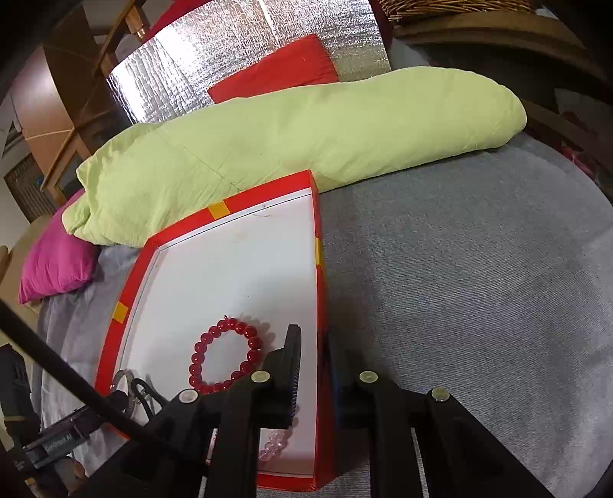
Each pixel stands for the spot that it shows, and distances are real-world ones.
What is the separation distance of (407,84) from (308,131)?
0.141 meters

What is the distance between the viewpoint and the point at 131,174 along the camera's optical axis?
25.6cm

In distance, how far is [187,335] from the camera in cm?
18.9

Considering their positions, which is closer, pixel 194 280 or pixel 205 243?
pixel 194 280

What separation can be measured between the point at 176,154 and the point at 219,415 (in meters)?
0.311

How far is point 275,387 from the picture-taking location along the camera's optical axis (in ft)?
0.256

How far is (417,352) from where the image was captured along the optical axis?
0.125 m

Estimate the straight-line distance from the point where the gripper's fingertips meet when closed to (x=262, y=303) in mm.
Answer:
66

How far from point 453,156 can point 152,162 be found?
1.319ft

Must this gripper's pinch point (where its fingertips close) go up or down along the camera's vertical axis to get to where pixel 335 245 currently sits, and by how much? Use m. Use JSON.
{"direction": "up", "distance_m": 0.058}

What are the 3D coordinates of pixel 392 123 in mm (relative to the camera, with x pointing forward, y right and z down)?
(206, 87, -157)

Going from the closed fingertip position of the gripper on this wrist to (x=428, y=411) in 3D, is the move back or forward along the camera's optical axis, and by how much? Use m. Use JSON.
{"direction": "back", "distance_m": 0.069}

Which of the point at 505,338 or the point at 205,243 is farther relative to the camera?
the point at 205,243

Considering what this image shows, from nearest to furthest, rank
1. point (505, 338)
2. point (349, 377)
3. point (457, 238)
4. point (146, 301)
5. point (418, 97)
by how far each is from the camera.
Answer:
point (349, 377), point (505, 338), point (457, 238), point (418, 97), point (146, 301)

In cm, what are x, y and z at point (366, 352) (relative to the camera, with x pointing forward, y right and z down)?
(13.6, 3.4, 5.0)

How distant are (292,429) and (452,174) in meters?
0.283

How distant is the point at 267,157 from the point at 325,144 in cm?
7.0

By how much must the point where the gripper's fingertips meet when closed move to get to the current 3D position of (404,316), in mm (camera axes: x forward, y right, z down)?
(13, 60, -6)

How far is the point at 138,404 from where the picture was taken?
157mm

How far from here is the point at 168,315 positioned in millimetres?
214

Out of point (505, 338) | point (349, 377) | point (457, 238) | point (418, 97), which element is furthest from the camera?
point (418, 97)

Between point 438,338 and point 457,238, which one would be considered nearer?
point 438,338

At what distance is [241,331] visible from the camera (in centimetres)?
16.8

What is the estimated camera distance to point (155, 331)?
0.681ft

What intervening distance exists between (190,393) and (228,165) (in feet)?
0.862

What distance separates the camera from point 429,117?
19.4cm

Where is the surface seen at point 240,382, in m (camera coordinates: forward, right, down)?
(0.077, -0.026, 0.041)
